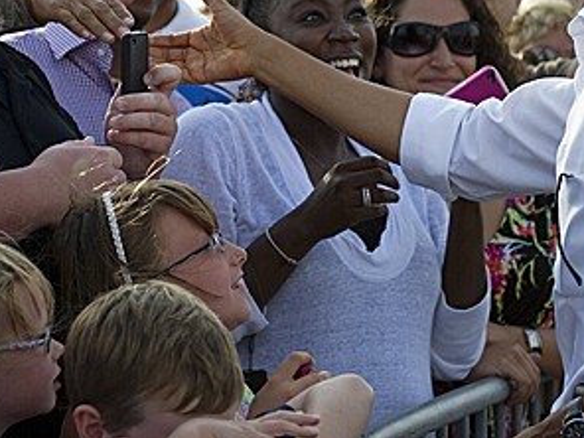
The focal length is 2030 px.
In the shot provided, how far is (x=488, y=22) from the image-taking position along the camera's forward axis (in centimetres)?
561

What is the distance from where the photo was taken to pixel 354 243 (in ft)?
15.1

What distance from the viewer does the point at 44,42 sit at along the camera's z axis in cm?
484

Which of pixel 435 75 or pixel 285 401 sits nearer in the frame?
pixel 285 401

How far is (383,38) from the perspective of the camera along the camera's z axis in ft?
18.3

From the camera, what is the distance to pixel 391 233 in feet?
15.3

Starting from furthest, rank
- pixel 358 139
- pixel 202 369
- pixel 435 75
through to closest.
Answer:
pixel 435 75, pixel 358 139, pixel 202 369

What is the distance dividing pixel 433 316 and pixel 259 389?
0.69 m

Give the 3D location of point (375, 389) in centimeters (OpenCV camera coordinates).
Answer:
(18, 37, 448)

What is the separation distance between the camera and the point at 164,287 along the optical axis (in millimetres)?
3344

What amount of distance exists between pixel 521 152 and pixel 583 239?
635 millimetres

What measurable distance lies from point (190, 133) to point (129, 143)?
54 cm

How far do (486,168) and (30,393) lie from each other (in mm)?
1409

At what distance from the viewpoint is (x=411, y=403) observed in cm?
452

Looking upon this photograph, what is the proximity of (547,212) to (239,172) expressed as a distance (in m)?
1.18

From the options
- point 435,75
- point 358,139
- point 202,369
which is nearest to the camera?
point 202,369

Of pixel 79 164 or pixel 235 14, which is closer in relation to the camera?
pixel 79 164

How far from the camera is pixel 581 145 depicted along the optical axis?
3.77 m

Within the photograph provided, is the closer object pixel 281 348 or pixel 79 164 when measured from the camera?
pixel 79 164

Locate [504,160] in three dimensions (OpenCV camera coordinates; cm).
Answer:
(45, -12, 435)

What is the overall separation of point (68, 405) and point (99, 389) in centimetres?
20

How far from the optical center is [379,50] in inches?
220

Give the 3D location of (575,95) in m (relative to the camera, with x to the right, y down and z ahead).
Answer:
(0.57, -0.25, 4.14)
